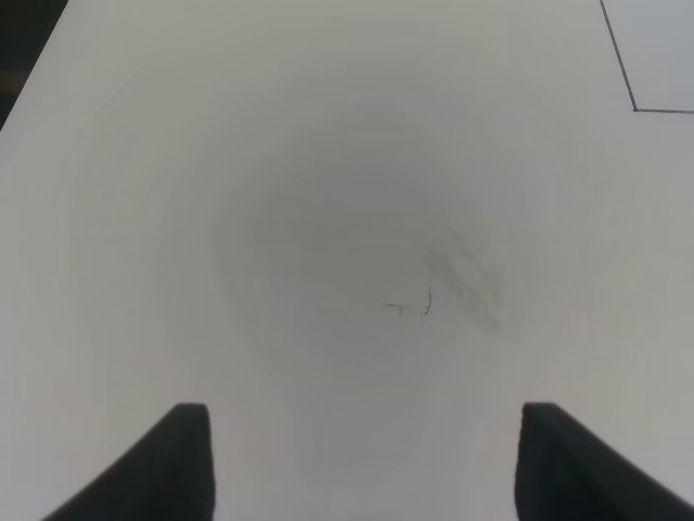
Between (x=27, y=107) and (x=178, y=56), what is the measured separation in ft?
0.390

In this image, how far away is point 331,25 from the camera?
54.5cm

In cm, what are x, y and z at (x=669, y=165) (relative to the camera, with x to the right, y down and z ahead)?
(22.0, -6.2, 45.3)

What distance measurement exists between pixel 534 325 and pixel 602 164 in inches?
5.48

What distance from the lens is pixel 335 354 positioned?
381 millimetres

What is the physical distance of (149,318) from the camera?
396 mm

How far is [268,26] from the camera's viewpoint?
54.6 cm

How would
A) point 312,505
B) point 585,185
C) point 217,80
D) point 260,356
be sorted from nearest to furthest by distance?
1. point 312,505
2. point 260,356
3. point 585,185
4. point 217,80

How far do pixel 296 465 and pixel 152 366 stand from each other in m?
0.102

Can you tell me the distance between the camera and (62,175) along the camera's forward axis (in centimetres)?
46.1

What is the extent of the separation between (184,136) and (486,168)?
0.216 metres

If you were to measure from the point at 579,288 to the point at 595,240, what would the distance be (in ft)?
0.128

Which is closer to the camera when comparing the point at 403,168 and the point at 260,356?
the point at 260,356

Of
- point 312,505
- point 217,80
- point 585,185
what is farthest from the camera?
point 217,80

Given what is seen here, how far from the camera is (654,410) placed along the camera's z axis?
358 millimetres

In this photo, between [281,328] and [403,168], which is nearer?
[281,328]

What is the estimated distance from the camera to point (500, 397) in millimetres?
364

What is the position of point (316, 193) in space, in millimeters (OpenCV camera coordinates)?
(-20, -43, 447)

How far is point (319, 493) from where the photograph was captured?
1.109ft

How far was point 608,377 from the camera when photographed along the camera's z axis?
1.212 ft

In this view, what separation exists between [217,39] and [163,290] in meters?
0.237

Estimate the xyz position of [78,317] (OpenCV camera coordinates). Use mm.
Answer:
(-160, 36, 397)

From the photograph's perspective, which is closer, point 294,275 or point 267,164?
point 294,275
